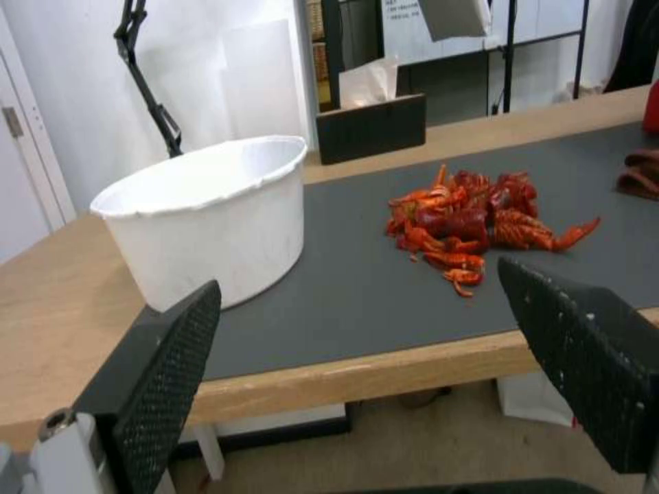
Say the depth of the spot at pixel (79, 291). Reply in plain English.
Its depth is about 439 mm.
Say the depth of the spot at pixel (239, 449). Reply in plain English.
Its depth is about 1213 mm.
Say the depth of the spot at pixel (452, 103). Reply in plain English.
Its depth is about 2654 mm.
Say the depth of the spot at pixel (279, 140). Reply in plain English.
Its depth is about 448 mm.
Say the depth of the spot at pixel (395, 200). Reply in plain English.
Its depth is about 464 mm.
